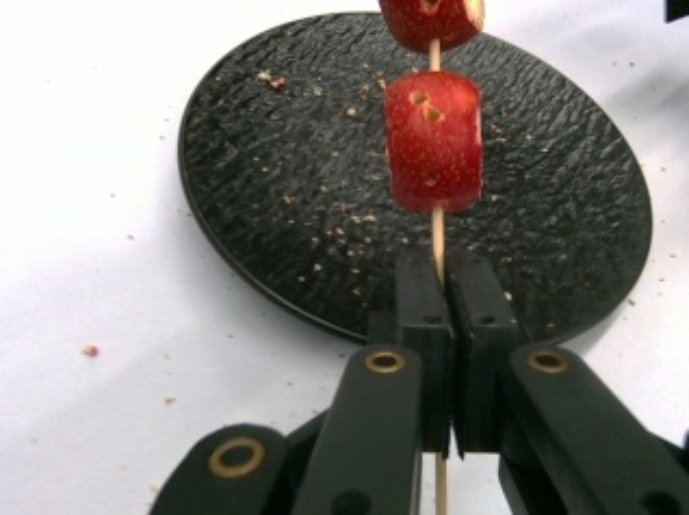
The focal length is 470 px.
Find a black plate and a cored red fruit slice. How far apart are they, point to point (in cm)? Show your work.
Black plate: at (282, 165), depth: about 20.1 cm
Cored red fruit slice: at (432, 102), depth: about 8.8 cm
Gap in the image plane: about 5.5 cm
Depth gap = 20.1 - 8.8 = 11.3 cm
Total distance = sqrt(gap in the image plane^2 + depth gap^2) = sqrt(5.5^2 + 11.3^2) = 12.6 cm
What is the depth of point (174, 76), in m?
0.239
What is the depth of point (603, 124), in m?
0.242
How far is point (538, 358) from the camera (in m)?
0.073
